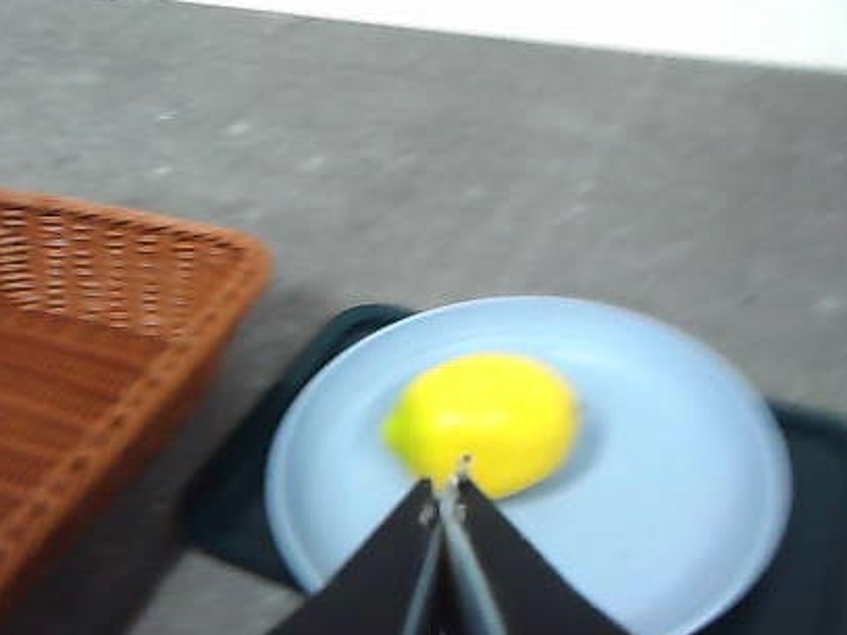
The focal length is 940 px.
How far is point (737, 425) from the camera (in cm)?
37.7
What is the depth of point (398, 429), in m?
0.359
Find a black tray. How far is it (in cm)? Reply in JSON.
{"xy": [793, 631], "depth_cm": 32.9}
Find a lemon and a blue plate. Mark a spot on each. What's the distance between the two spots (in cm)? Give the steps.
Lemon: at (502, 409), depth ~ 34.9 cm
Blue plate: at (660, 517), depth ~ 36.4 cm
Difference in the image plane ~ 7.6 cm
Depth difference = 36.4 - 34.9 = 1.5 cm
Total distance = sqrt(difference in the image plane**2 + depth difference**2) = sqrt(7.6**2 + 1.5**2) = 7.7 cm
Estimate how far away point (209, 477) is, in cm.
39.9
